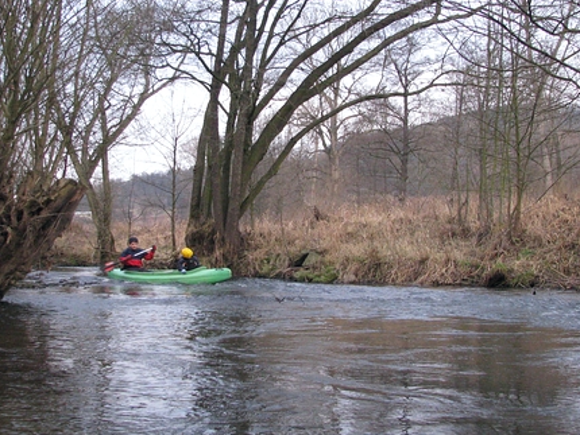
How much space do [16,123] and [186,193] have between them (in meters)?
27.1

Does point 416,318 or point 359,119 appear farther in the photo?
point 359,119

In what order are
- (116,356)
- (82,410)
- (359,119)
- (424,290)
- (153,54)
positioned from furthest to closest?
(359,119) → (153,54) → (424,290) → (116,356) → (82,410)

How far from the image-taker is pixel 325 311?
10975 mm

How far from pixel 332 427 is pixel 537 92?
32.1ft

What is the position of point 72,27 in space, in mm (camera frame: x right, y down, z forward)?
(-3019, -2636, 9854)

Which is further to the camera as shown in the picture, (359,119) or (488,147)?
(359,119)

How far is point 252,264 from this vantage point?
19.6 meters

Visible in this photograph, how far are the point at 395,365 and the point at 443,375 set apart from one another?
53 cm

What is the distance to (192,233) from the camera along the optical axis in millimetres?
21094

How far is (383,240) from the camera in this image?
1781 centimetres

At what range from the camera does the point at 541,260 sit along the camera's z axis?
14881 mm

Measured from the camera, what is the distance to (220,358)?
22.8 feet

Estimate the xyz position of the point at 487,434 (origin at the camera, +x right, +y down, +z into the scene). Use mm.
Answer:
(1199, 1318, 4438)

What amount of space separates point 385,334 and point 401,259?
311 inches

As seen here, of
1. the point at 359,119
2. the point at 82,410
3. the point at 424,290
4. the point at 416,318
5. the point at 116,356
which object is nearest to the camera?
the point at 82,410

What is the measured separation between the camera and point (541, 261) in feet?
48.6

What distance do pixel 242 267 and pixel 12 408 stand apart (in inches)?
579

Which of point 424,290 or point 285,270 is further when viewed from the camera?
point 285,270

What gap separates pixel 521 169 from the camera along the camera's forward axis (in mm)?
16456

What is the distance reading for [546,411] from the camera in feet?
16.4

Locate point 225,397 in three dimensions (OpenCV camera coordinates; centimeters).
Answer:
(-47, 133, 534)

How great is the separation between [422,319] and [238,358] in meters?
3.83
